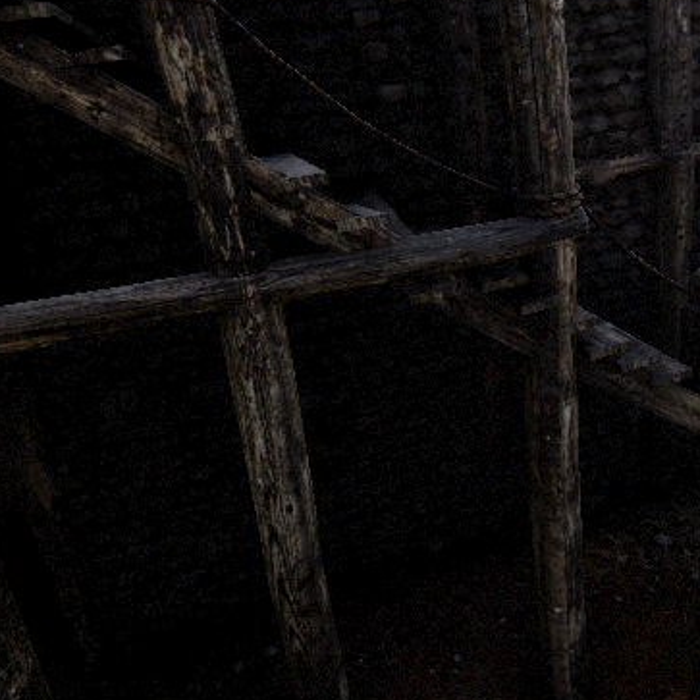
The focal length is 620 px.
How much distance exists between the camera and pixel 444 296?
174 inches

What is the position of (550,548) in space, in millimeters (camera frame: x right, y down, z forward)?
(1842, 1796, 5503)

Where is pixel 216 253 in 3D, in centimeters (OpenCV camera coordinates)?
(-84, -63, 406)

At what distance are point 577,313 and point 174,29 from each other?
11.4 feet

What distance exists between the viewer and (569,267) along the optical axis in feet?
15.0

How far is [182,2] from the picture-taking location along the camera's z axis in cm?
355

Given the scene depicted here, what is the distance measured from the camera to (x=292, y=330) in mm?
6603

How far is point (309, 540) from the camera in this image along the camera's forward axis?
4.93 metres

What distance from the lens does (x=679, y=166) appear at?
6.68m

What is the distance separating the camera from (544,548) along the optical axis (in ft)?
18.2

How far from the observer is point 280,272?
165 inches

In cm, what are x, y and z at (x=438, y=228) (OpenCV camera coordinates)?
(93, -124, 620)

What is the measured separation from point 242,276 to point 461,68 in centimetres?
350

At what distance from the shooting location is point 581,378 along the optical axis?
500 cm

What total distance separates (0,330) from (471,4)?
5.00 meters
